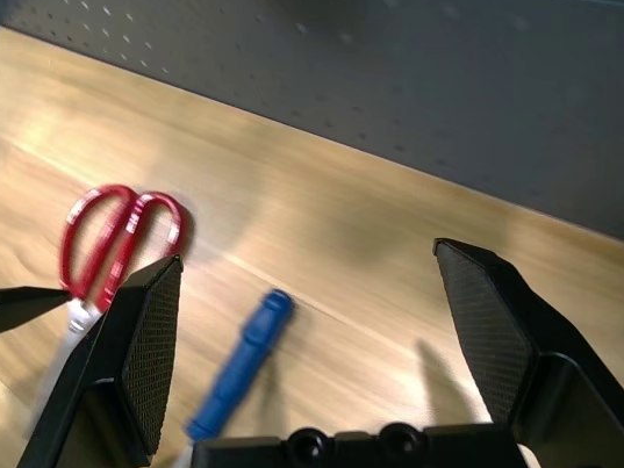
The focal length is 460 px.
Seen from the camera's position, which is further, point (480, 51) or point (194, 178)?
point (194, 178)

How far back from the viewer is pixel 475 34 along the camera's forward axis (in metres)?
0.18

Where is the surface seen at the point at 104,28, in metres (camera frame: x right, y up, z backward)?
(-0.154, 0.153, -0.327)

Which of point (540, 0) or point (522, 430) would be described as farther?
point (540, 0)

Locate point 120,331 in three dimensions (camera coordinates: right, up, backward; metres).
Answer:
(-0.038, -0.019, -0.088)

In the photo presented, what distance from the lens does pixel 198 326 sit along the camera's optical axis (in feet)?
0.85

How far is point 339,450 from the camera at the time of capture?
0.06 meters

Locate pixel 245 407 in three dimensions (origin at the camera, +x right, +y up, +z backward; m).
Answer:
(-0.035, -0.091, -0.238)

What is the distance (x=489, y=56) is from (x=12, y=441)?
313 millimetres

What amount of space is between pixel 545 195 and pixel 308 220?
12.6cm

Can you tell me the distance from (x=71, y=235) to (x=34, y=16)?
21.2 centimetres

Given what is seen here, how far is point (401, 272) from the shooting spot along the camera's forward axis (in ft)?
0.82

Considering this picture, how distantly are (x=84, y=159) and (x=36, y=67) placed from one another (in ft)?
0.41

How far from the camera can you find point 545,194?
0.777 feet

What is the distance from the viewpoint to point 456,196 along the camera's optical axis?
10.23 inches

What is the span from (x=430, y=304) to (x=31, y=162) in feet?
0.99

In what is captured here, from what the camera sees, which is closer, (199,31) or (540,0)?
(540,0)

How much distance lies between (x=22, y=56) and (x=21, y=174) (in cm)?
13.3

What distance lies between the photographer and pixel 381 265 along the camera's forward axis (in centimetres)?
25.3

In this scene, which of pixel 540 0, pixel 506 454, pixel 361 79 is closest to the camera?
pixel 506 454

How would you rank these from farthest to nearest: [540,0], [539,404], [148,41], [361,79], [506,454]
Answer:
[148,41]
[361,79]
[540,0]
[539,404]
[506,454]

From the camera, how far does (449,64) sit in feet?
0.66

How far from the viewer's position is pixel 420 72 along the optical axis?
214mm
